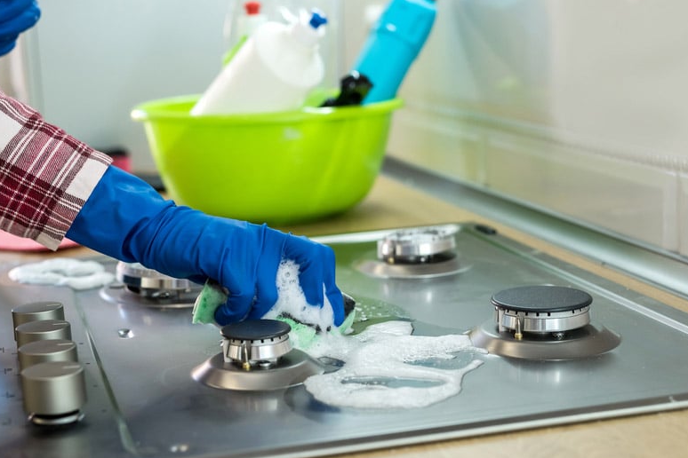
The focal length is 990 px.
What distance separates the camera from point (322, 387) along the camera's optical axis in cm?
74

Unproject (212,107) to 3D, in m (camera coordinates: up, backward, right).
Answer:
(0.16, -1.34, -0.18)

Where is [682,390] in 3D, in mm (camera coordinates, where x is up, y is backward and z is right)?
(-117, -721, 244)

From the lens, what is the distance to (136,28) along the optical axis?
1.75 metres

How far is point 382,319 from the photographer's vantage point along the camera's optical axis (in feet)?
3.06

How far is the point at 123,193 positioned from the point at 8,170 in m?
0.10

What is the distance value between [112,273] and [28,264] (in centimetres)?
12

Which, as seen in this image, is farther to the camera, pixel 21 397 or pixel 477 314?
pixel 477 314

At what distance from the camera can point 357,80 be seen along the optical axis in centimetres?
136

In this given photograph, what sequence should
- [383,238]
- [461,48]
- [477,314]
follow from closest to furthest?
[477,314] < [383,238] < [461,48]

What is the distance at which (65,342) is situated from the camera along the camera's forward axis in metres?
0.77

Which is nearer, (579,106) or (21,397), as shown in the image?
(21,397)

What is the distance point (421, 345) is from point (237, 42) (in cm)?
87

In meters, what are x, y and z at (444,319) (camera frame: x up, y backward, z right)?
(-0.08, -0.93, 0.09)

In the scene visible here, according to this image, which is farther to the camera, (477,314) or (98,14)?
(98,14)

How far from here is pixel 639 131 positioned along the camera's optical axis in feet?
3.65

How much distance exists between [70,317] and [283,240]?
0.25 metres

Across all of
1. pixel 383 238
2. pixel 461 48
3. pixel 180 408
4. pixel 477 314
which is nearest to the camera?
pixel 180 408

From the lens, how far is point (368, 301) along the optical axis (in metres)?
1.00

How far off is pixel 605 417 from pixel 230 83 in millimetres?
787

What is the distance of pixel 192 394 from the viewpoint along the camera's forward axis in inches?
29.3

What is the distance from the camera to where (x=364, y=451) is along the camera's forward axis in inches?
25.2

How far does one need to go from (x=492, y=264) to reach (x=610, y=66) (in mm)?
267
